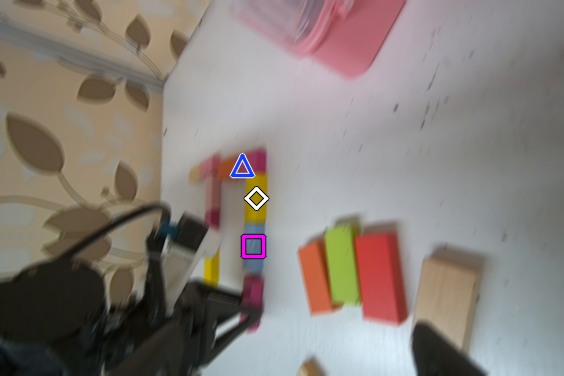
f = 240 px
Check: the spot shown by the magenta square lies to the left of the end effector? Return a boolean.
True
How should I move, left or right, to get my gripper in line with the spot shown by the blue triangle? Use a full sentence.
To grasp the spot shown by the blue triangle, the jaws have to slide left.
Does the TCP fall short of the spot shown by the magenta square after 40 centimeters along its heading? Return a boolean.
False
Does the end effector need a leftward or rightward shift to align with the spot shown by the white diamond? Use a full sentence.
The side of the gripper that the spot shown by the white diamond is on is the left.
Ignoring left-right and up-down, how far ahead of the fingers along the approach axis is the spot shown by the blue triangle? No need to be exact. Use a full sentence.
Projected onto the approach axis, the distance from the fingertips to the spot shown by the blue triangle comes to 25 centimeters.
